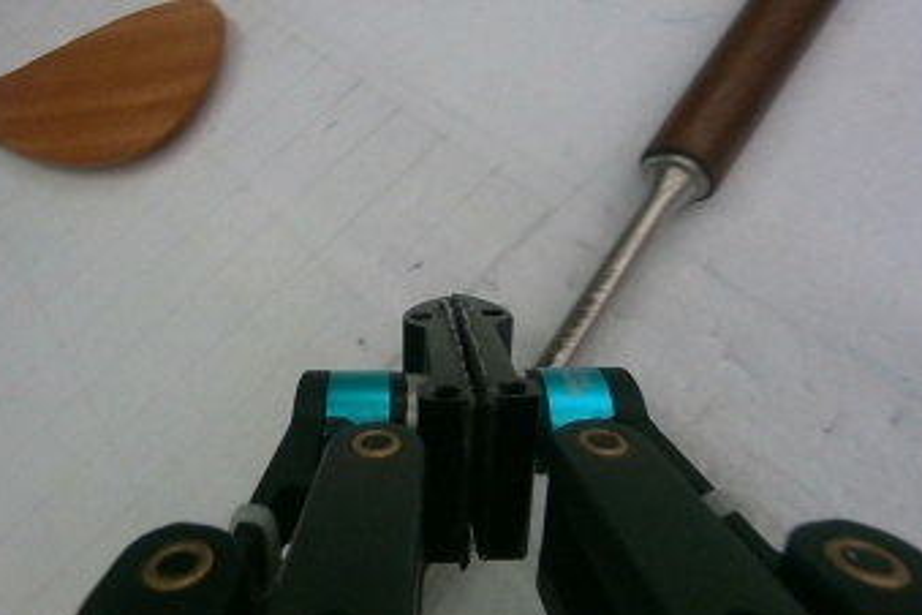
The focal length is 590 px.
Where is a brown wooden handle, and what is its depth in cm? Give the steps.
Position in the image: (713, 118)
Endpoints: (709, 60), (770, 100)
Apparent size = √((770 − 709)² + (100 − 60)²) = 73 px
Real size ≈ 1.6 cm
Depth = focal length × real size ÷ apparent size = 590 × 1.6 ÷ 73 = 12.9 cm
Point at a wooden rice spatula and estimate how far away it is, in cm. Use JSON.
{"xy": [88, 107], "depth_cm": 20.7}
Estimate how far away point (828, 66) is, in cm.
13.2
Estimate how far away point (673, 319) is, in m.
0.12
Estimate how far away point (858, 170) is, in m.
0.12
